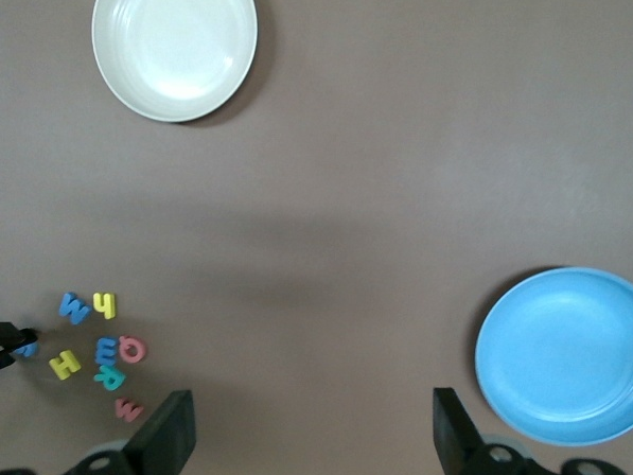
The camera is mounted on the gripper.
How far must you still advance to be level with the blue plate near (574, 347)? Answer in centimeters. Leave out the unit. 27.8
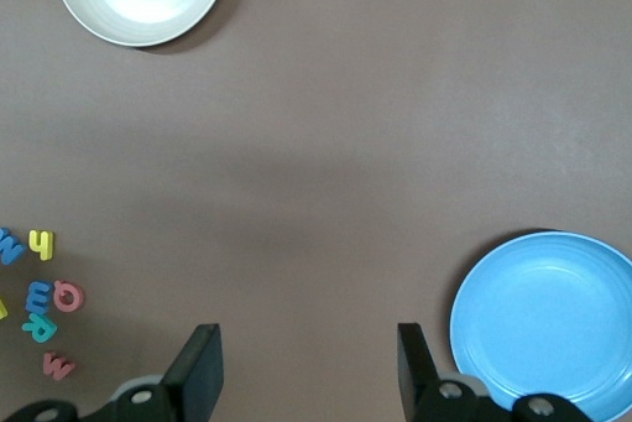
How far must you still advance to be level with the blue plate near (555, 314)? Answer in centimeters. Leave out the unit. 29.5
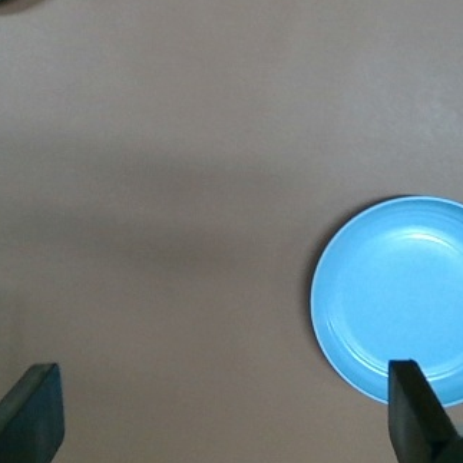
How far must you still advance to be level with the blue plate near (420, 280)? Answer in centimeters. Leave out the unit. 34.6
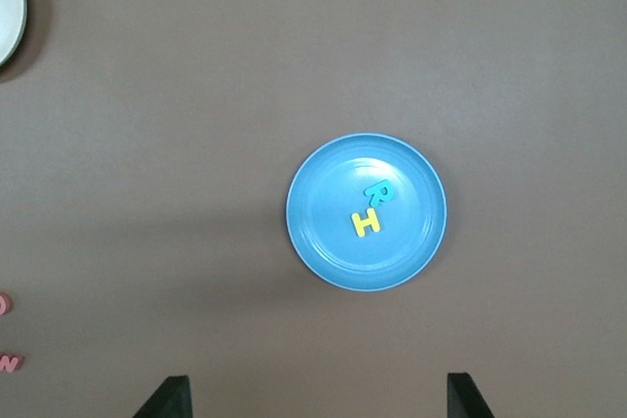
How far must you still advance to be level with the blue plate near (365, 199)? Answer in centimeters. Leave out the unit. 39.5
